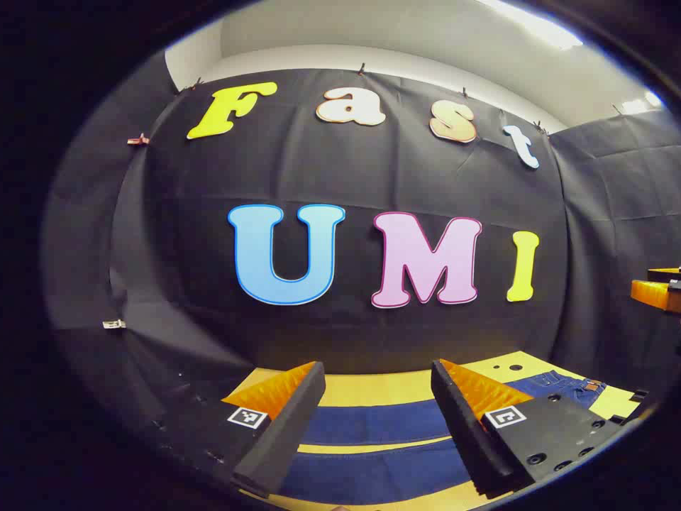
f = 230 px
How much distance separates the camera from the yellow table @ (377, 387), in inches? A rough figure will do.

About 21 inches from the camera.

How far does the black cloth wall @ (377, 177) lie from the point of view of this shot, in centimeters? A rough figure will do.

That's 56 centimeters.

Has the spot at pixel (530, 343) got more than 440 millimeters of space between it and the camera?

Yes.

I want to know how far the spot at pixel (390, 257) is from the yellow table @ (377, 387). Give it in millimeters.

~424 millimeters

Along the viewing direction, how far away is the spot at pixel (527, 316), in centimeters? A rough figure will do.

Roughly 59 centimeters.

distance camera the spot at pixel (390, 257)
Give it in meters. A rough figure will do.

The depth is 0.57 meters.

